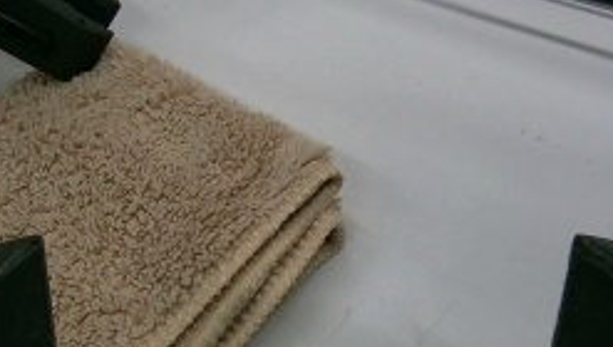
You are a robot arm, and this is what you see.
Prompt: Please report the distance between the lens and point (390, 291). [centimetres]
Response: Roughly 14.2 cm from the viewpoint.

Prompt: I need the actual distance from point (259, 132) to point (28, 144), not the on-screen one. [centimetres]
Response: They're about 7.5 cm apart.

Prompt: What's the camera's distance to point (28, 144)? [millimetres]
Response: 163 mm, roughly.

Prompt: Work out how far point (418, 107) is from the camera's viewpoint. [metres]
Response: Roughly 0.182 m.

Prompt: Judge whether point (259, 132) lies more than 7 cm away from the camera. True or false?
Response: true

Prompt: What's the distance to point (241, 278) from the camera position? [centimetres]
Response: Roughly 12.9 cm from the viewpoint.

